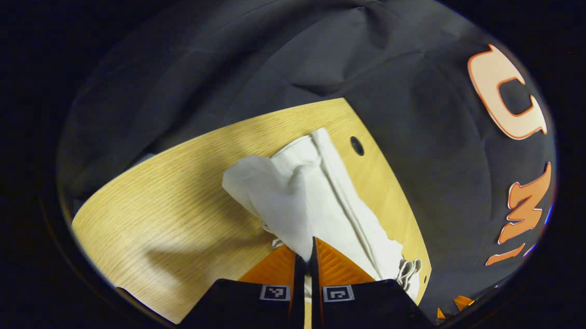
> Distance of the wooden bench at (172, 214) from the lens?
around 10.9 cm
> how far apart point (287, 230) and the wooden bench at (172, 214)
around 10.2 cm
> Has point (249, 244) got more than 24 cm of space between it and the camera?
no
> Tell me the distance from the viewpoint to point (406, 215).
around 43.2 cm
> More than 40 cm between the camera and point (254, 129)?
no
